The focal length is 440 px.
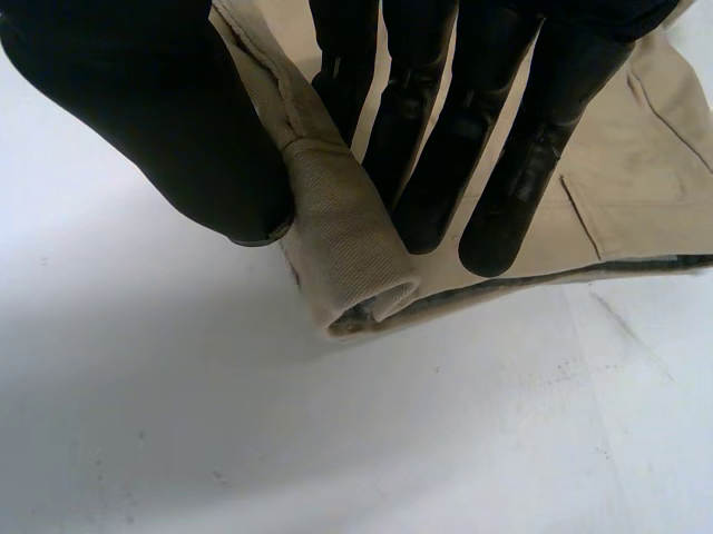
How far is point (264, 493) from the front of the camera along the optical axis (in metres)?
0.167

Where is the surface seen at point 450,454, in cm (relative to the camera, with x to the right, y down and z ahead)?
(4.5, 8.8, 20.0)

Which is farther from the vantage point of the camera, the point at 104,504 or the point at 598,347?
the point at 598,347

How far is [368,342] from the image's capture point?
0.652ft

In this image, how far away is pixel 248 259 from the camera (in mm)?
188

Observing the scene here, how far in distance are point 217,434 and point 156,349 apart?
40 mm

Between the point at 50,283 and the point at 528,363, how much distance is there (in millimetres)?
221

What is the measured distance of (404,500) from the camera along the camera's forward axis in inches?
7.35

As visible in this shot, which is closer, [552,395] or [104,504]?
[104,504]

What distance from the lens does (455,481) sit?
0.649 ft

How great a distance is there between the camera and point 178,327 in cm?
17.1

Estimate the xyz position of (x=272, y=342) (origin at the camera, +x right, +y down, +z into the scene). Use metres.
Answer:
(-0.033, 0.033, 0.183)

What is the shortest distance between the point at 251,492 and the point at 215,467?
0.017 meters

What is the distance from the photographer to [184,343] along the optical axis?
0.560 ft

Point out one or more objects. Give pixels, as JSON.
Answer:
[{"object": "tan cloth", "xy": [347, 246]}]

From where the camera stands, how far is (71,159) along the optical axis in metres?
0.173

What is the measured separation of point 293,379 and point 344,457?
39 millimetres
